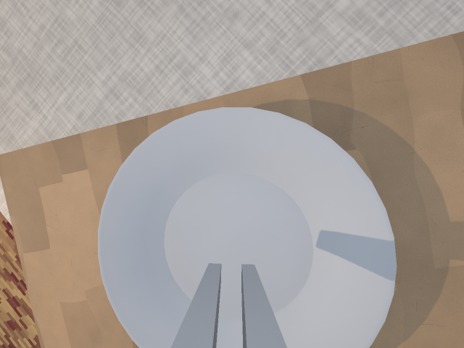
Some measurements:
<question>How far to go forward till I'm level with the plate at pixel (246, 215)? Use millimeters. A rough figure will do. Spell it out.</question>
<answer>forty-one millimetres</answer>
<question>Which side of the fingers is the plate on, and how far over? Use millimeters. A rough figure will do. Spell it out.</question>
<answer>right eleven millimetres</answer>
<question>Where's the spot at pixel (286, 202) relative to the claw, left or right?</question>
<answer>right</answer>
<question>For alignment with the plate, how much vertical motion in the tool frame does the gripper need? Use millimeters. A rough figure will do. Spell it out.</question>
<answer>up fifteen millimetres</answer>
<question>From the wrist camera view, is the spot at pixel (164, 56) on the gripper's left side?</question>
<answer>yes</answer>
